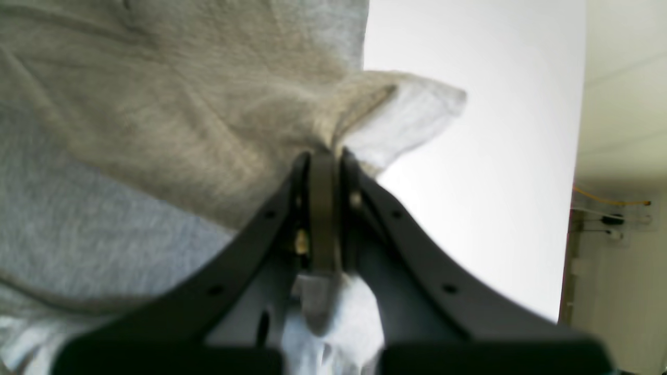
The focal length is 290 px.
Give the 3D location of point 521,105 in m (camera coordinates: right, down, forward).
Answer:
(0.185, -0.082, 0.283)

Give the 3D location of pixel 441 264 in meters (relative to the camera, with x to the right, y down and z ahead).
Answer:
(0.025, 0.018, 0.067)

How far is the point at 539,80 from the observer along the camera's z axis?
0.964ft

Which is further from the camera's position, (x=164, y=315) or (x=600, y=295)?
(x=600, y=295)

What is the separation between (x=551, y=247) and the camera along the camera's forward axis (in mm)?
273

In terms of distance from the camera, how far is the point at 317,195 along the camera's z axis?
97 millimetres

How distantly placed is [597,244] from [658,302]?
290 mm

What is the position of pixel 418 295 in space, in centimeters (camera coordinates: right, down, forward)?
(1.9, 2.4, 6.4)

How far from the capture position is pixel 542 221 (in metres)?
0.274

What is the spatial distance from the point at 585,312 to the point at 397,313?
1.650 m

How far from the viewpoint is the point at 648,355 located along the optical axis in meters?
1.031

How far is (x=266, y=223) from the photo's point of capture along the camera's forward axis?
0.266 feet

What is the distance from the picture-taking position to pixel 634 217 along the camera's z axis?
1205 millimetres

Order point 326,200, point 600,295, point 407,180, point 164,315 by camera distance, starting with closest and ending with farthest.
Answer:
point 164,315 → point 326,200 → point 407,180 → point 600,295

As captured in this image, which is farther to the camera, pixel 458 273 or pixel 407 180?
pixel 407 180

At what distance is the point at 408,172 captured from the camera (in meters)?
0.240

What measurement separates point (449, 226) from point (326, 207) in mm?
182

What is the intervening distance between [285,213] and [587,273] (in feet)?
5.528

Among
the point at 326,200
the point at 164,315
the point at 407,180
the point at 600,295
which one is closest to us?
the point at 164,315

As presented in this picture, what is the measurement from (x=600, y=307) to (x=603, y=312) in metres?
0.022

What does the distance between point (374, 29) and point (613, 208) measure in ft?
5.300

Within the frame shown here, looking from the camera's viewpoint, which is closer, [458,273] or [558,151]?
[458,273]

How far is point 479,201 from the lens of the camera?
0.256 meters
